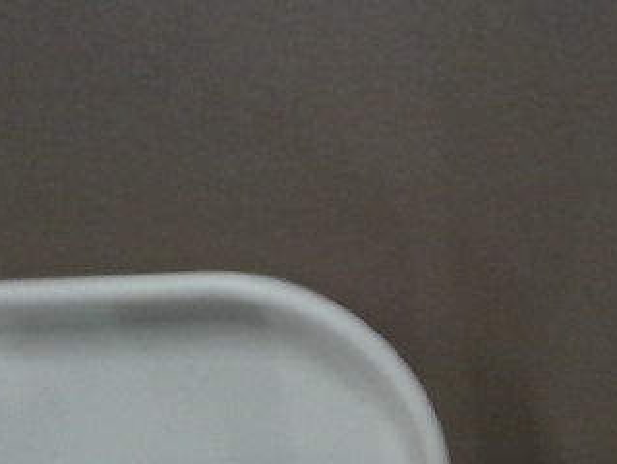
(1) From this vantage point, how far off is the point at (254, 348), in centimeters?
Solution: Approx. 13.7 cm.
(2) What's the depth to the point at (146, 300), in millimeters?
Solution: Approx. 134 mm.
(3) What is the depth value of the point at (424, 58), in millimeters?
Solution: Approx. 132 mm.
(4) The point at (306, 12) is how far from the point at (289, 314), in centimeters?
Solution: Approx. 4.4 cm.
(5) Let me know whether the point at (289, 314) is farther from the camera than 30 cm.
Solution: No.
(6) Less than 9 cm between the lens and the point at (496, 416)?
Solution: No.
